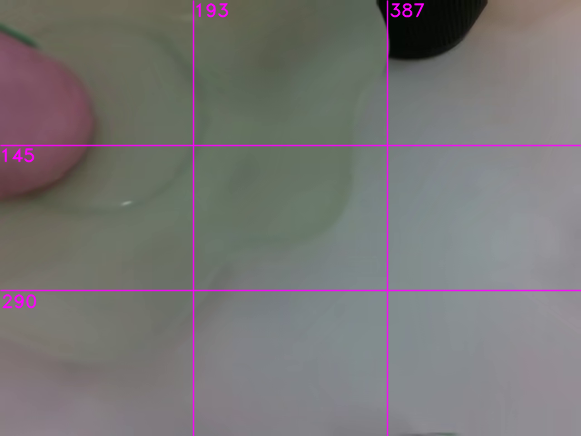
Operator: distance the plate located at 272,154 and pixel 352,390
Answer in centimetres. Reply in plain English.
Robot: It comes to 9.9 cm.
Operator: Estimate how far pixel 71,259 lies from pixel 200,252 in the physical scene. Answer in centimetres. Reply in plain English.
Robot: I'd say 4.6 cm.
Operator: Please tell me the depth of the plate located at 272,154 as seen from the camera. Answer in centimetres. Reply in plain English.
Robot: About 23.0 cm.
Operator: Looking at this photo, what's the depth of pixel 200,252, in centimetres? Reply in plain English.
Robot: It's about 21.1 cm away.
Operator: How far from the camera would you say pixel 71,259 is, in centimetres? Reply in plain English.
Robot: Close to 20.2 cm.
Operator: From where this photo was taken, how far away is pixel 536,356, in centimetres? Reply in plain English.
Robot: That's 22.3 cm.
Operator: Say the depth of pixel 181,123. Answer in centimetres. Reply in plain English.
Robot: Maybe 23.4 cm.
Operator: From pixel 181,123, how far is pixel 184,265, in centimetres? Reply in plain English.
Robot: Estimated: 6.4 cm.
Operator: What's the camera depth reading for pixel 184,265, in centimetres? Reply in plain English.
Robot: Its depth is about 20.8 cm.
